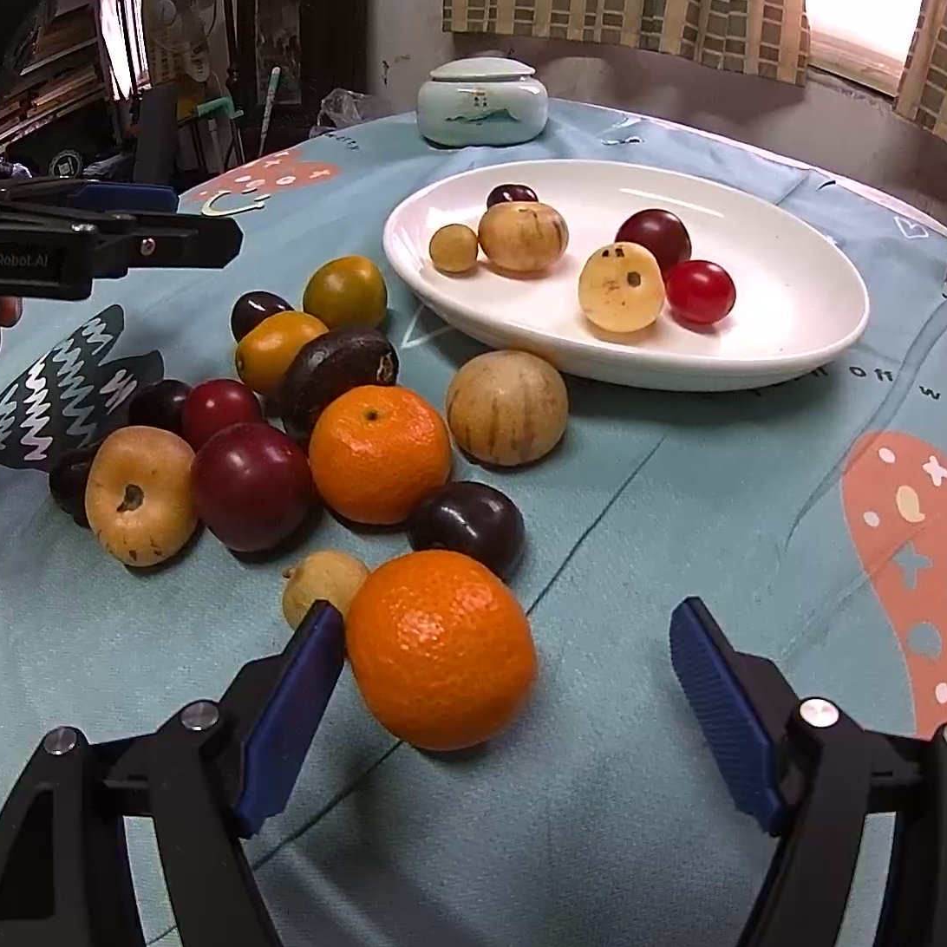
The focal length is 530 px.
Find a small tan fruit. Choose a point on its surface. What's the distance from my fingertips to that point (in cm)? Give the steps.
Where the fingertips would meet: at (516, 615), depth: about 12.9 cm
Small tan fruit: at (506, 405), depth: about 16.6 cm
Forward = object depth - fingertip depth = 16.6 - 12.9 = 3.7 cm
Right of the fingertips: about -0.3 cm
Down from the fingertips: about -5.6 cm
Straight-line distance = sqrt(forward^2 + right^2 + down^2) = sqrt(3.7^2 + (-0.3)^2 + (-5.6)^2) = 6.7 cm
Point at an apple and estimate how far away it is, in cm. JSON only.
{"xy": [250, 479], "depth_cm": 14.1}
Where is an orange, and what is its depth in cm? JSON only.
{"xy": [442, 655], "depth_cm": 9.8}
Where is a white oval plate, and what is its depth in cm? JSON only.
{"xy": [804, 299], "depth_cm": 25.2}
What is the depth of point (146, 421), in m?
0.177
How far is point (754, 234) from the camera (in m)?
0.294
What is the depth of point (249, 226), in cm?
33.0
